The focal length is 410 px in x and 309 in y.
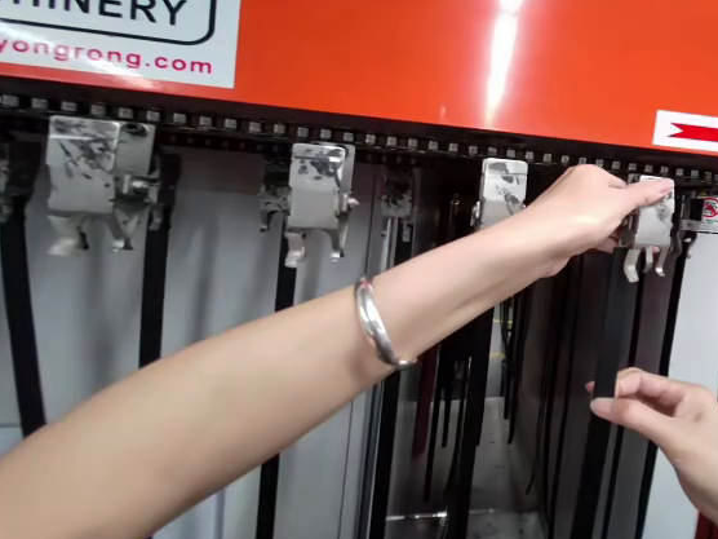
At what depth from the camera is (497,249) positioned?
0.185 meters

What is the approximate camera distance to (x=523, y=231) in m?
0.186

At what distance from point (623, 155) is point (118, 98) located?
30.3 centimetres

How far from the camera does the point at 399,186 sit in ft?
1.347

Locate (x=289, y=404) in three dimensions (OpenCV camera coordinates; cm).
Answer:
(-2.3, 7.0, 20.3)

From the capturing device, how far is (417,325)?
0.198m

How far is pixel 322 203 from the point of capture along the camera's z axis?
0.255 meters

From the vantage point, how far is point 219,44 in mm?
256

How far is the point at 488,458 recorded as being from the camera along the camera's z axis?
6.249ft

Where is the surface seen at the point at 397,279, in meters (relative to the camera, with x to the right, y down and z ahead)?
(0.016, 0.006, 0.195)

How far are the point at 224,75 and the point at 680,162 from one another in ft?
0.955

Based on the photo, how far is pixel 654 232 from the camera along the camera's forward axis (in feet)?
0.712

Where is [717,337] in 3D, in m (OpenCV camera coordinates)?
(0.495, 0.148, 0.483)

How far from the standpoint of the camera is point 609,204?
0.181m
